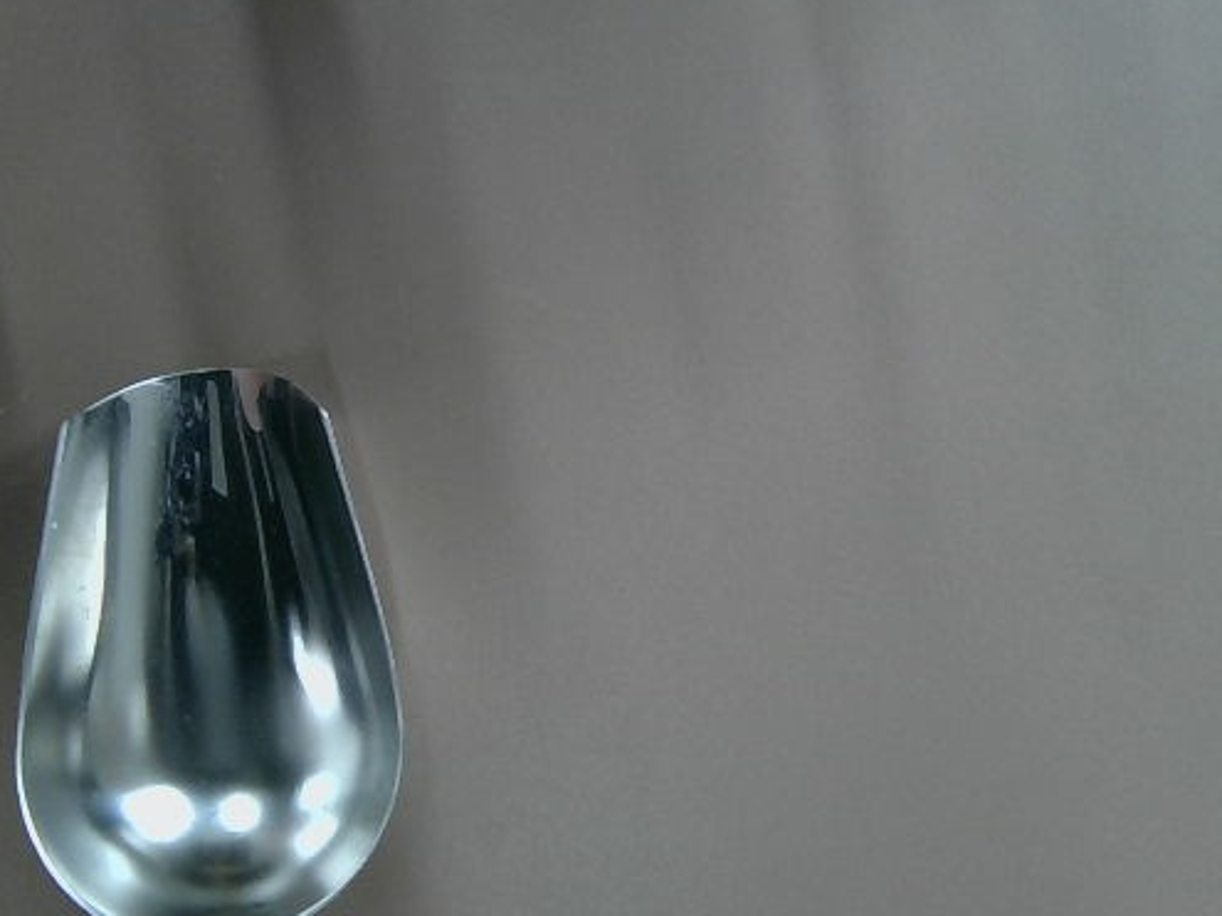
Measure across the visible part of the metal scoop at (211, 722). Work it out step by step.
Real size: about 9.6 cm
Endpoints: (18, 722), (401, 722)
Apparent size = 401 - 18 = 383 px
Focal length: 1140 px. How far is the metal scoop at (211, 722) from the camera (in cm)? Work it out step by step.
Distance from the camera = focal length * real size / apparent size = 1140 * 9.6 / 383 = 28.6 cm
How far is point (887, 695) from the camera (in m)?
0.338
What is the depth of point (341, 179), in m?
0.316
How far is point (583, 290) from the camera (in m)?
0.322
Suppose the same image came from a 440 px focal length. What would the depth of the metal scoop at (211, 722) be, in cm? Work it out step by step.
Distance from the camera = focal length * real size / apparent size = 440 * 9.6 / 383 = 11.0 cm
